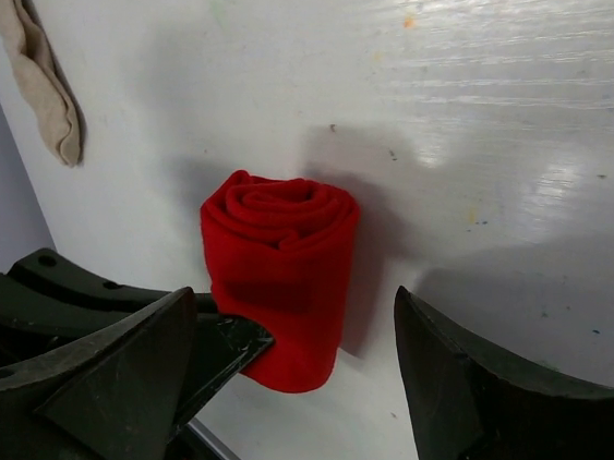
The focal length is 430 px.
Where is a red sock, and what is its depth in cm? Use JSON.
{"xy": [276, 235], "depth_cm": 13.5}
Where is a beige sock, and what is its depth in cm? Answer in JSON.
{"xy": [27, 47], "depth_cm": 31.3}
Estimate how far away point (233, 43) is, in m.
0.171
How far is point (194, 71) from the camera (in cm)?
19.7
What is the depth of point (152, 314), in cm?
11.7
